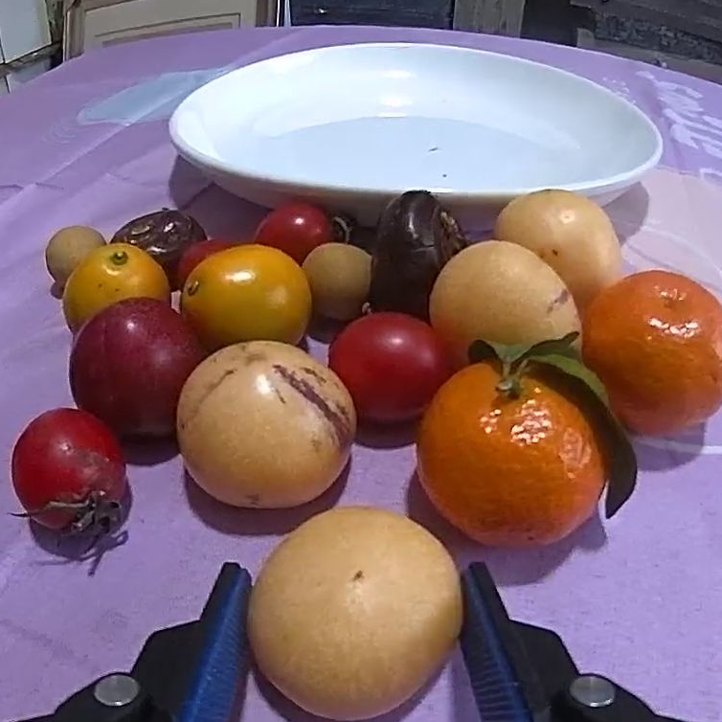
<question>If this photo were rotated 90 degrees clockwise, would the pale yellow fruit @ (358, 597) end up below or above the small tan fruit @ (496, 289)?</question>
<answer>above</answer>
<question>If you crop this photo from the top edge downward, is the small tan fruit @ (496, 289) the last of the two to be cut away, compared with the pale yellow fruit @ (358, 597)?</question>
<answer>no</answer>
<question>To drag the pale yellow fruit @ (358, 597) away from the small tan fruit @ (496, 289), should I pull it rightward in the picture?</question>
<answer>no</answer>
